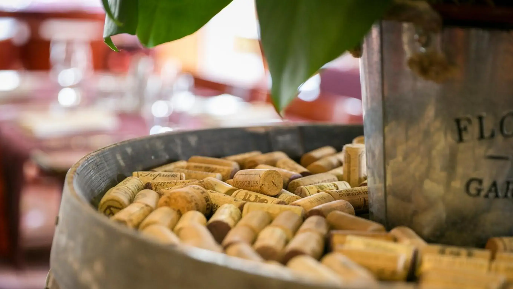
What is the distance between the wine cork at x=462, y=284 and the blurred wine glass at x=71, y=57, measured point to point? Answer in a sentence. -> The 3D distance between the wine cork at x=462, y=284 and the blurred wine glass at x=71, y=57 comes to 1.640m.
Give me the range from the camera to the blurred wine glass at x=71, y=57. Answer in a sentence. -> From the lens, the blurred wine glass at x=71, y=57 is about 2.076m away.
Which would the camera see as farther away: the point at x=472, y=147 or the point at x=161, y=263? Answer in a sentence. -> Ranking the point at x=472, y=147 and the point at x=161, y=263 by depth, the farther comes out as the point at x=472, y=147.
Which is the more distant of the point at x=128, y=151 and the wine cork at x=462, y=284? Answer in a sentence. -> Between the point at x=128, y=151 and the wine cork at x=462, y=284, the object deeper in the scene is the point at x=128, y=151.
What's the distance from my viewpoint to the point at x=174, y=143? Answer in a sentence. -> The distance from the camera to the point at x=174, y=143 is 0.897m.
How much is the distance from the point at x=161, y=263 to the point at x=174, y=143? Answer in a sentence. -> A straight line from the point at x=161, y=263 to the point at x=174, y=143 would be 0.375m long.
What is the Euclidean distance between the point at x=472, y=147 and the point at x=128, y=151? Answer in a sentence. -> The point at x=472, y=147 and the point at x=128, y=151 sit about 0.310m from each other.
